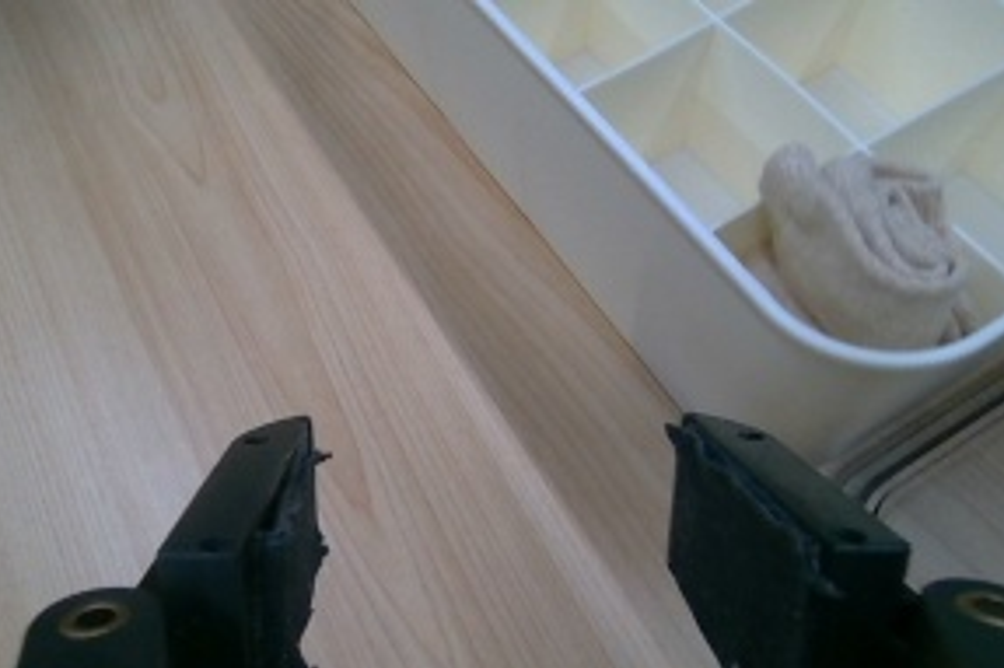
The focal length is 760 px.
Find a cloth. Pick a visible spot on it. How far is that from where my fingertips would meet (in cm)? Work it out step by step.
Where the fingertips would meet: pixel (492, 463), depth ≈ 11.2 cm
Cloth: pixel (858, 243), depth ≈ 15.0 cm
Ahead = object depth - fingertip depth = 15.0 - 11.2 = 3.8 cm
Right of the fingertips ≈ 7.6 cm
Down from the fingertips ≈ -4.1 cm
Distance = sqrt(ahead^2 + right^2 + down^2) = sqrt(3.8^2 + 7.6^2 + (-4.1)^2) = 9.4 cm
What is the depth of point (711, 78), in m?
0.225
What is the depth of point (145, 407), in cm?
24.1
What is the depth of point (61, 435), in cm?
24.0
